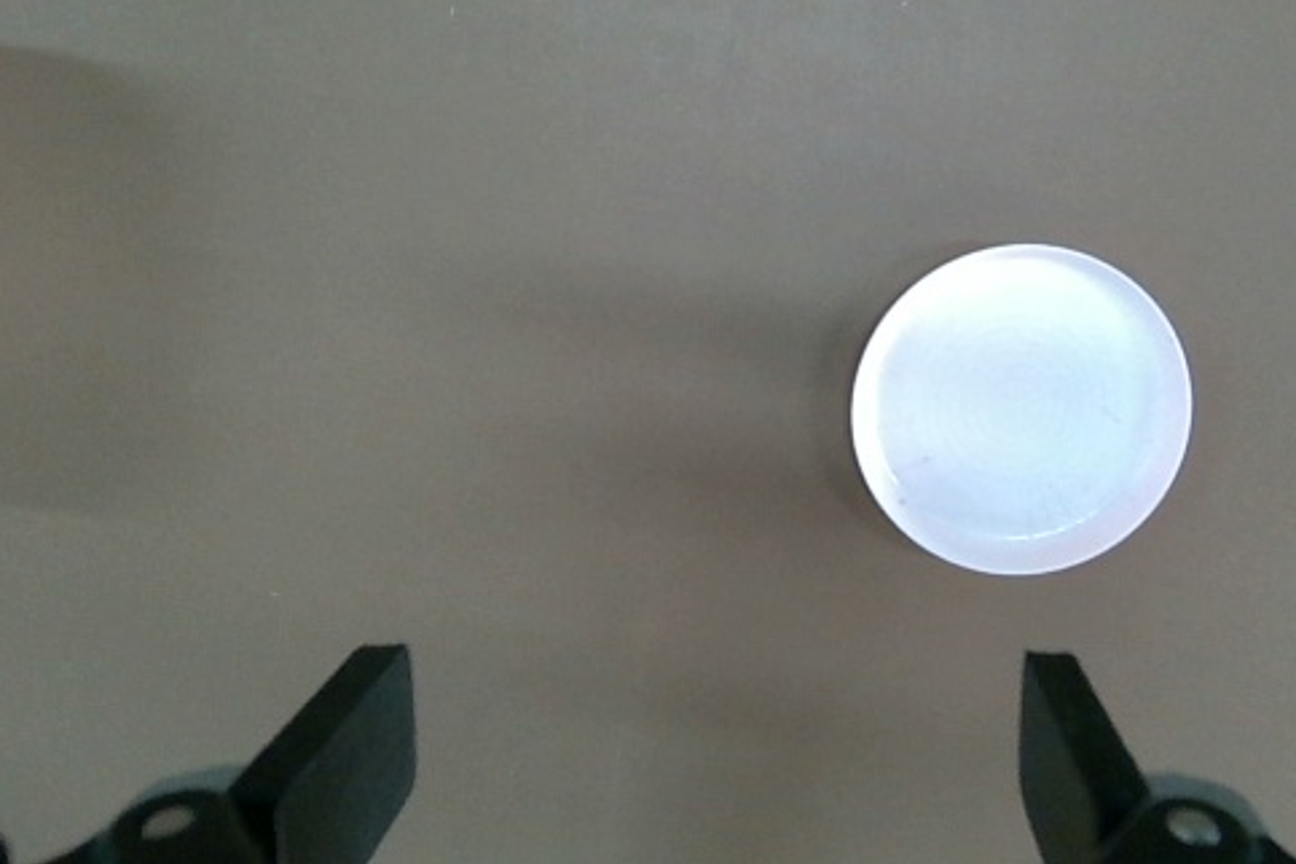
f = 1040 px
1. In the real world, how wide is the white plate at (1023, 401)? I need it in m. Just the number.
0.184
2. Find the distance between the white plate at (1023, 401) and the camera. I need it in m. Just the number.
0.577
